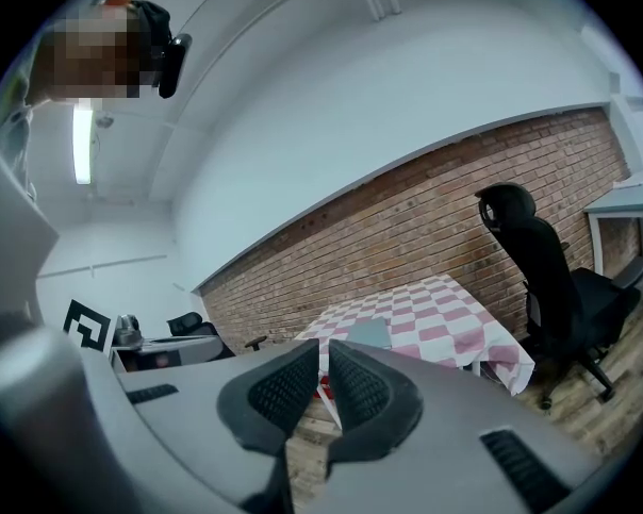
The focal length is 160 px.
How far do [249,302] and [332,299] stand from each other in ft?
3.24

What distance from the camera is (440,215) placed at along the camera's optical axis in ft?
2.56

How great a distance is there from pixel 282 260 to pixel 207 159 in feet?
5.31

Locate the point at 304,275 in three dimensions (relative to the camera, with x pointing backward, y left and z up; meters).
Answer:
(-1.241, 0.128, -0.141)

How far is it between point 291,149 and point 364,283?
1.06 m

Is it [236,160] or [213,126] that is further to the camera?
[213,126]

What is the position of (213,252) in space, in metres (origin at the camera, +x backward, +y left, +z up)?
(-1.616, 1.207, 0.051)

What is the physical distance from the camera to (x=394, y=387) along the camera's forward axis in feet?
0.17

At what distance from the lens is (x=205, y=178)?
1570mm

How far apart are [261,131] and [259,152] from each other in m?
0.20

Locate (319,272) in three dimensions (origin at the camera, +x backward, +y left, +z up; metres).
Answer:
(-1.177, 0.012, -0.117)

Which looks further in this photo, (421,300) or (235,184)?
(235,184)

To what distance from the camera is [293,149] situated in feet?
3.31

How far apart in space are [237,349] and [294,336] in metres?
1.21

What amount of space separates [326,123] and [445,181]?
2.673 feet

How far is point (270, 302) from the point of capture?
1.46 meters

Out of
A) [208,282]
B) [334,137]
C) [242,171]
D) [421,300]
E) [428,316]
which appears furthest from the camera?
[208,282]

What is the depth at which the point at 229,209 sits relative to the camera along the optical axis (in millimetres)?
1393

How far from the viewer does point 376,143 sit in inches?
30.29

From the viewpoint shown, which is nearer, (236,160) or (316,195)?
(316,195)

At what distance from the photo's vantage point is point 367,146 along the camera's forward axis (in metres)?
0.79

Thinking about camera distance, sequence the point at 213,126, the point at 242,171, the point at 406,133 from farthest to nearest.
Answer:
1. the point at 213,126
2. the point at 242,171
3. the point at 406,133

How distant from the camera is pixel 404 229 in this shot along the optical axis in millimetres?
886
